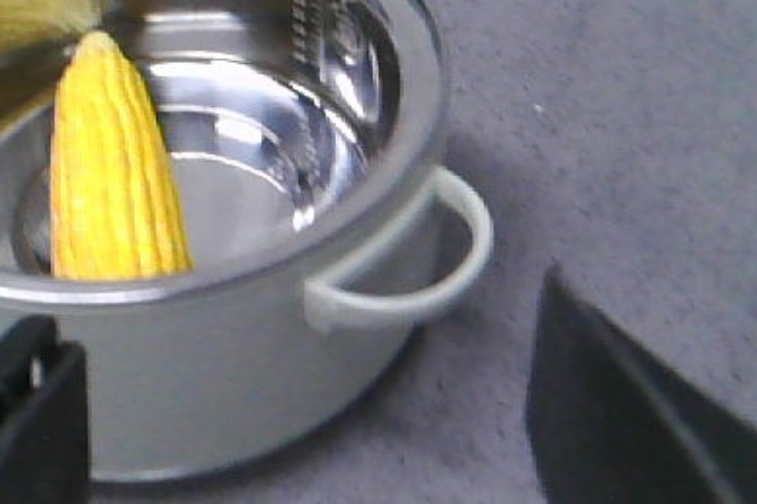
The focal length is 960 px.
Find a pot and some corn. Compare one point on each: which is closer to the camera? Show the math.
Pot: at (281, 43), depth ≈ 45.9 cm
Corn: at (118, 229), depth ≈ 35.8 cm
Compare the depths: 35.8 < 45.9
Closer: corn
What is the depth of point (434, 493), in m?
0.382
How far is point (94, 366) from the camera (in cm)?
30.1
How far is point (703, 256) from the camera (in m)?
0.464
